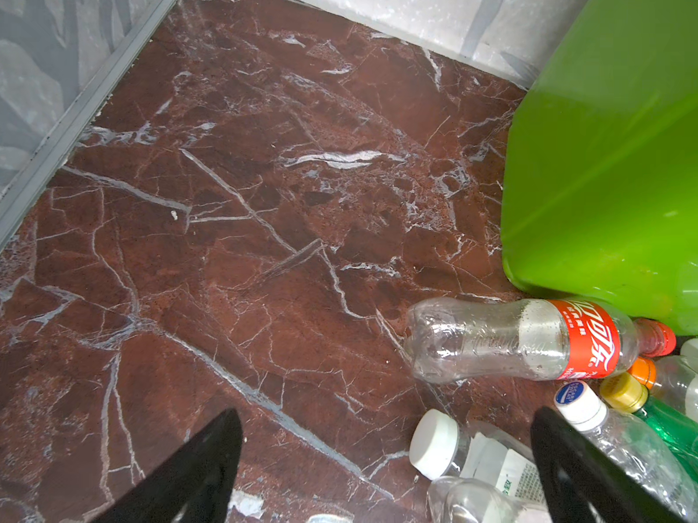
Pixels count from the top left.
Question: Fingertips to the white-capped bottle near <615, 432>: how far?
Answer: 230 mm

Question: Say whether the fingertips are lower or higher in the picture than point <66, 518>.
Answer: higher

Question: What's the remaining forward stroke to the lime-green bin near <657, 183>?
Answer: 93 mm

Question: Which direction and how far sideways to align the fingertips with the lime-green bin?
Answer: 145 mm to the right

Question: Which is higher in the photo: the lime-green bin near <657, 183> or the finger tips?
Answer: the lime-green bin near <657, 183>

